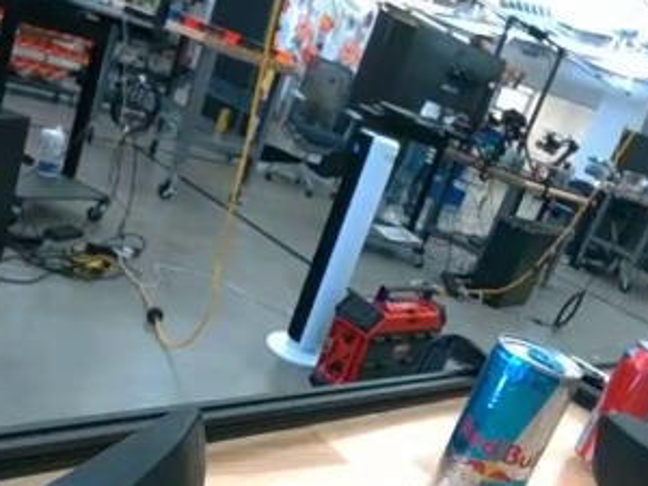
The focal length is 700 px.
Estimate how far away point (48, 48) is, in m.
3.575
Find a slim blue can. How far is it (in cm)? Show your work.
Location: (493, 450)
Endpoints: (455, 430), (534, 470)
Apparent size = √((534 − 455)² + (470 − 430)²) = 89 px
Actual size ≈ 5.0 cm
Depth = focal length × actual size ÷ apparent size = 700 × 5.0 ÷ 89 = 39.3 cm
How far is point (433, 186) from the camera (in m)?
5.072
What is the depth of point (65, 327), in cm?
225.2
